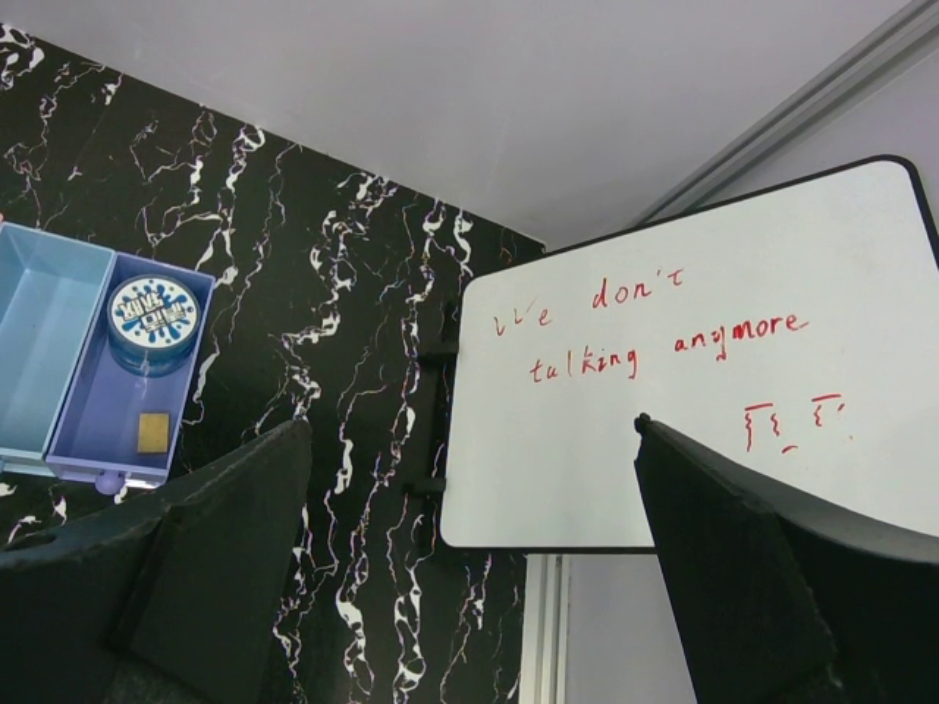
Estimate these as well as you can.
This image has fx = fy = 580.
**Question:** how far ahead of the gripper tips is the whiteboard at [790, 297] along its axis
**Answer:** 0.237 metres.

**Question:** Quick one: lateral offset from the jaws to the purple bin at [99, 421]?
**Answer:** Left by 0.301 metres.

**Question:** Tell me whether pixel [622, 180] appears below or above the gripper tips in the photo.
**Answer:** Above.

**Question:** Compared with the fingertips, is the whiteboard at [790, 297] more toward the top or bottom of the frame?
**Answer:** Top.

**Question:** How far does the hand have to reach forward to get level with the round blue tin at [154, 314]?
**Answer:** 0.230 metres.

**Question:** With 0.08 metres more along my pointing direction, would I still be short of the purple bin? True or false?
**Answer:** True.

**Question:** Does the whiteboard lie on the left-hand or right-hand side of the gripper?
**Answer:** Right.

